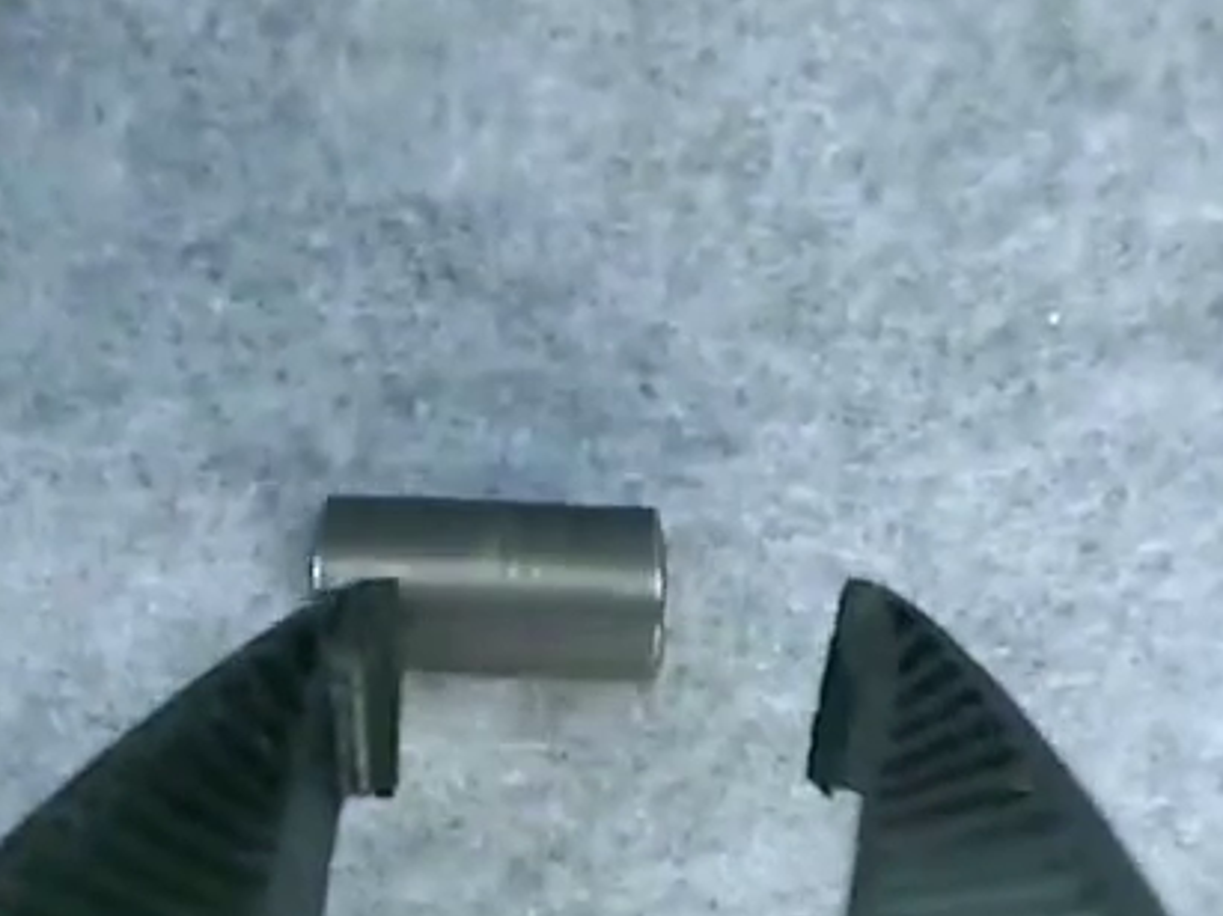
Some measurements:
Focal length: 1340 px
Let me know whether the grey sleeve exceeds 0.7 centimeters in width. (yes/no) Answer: yes
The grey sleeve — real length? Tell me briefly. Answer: The object referred to as the grey sleeve is roughly 3.6 centimeters long.
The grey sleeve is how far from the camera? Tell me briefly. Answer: The z-distance from the camera to the grey sleeve is 13.3 centimeters.
